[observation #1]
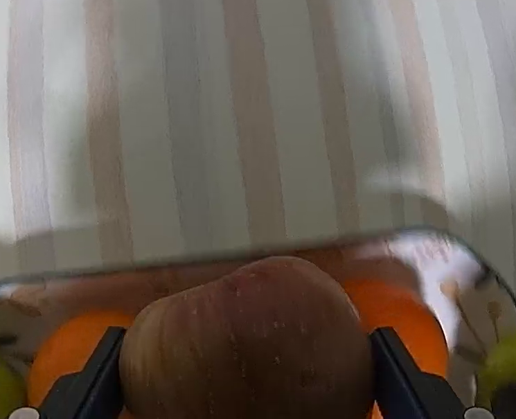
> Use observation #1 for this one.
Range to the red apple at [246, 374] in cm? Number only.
7.8
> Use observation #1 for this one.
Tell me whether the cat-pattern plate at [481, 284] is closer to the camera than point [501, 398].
no
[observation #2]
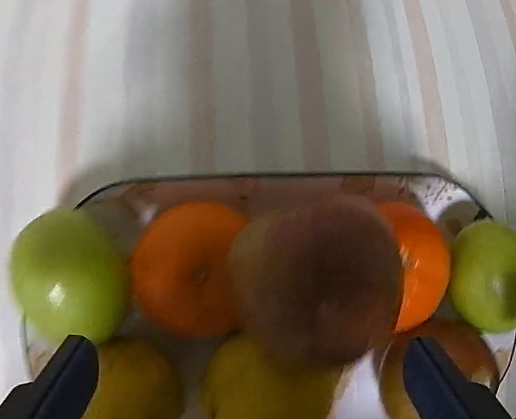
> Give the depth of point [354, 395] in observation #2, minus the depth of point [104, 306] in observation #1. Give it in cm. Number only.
7.9
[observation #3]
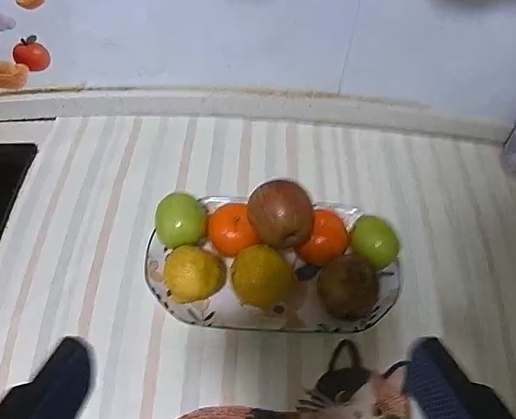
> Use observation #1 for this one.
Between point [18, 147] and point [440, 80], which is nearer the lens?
point [18, 147]
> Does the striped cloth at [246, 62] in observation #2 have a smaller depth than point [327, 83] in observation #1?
no
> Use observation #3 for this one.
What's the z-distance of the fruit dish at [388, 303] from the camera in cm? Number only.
43.1
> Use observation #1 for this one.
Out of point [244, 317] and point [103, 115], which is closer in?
point [244, 317]
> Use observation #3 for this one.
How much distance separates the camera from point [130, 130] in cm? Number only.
59.7
